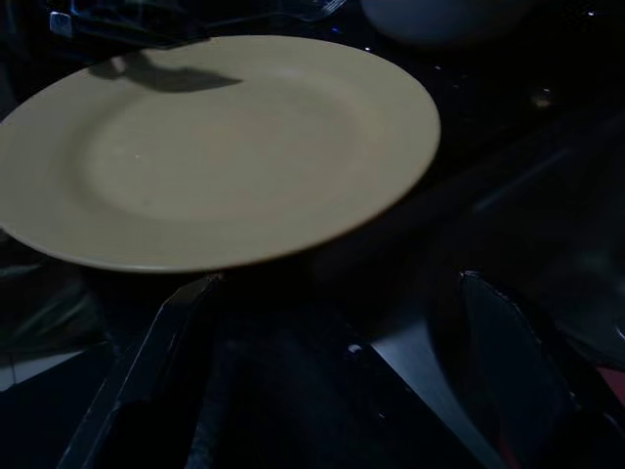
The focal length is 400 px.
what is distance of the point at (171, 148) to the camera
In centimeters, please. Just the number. 21.0
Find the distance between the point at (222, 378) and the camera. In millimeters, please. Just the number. 123
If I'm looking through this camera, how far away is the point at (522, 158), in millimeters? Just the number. 233
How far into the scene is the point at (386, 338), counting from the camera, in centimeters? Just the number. 15.0
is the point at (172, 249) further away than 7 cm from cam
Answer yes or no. yes
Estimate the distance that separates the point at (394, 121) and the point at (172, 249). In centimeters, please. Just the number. 13.1
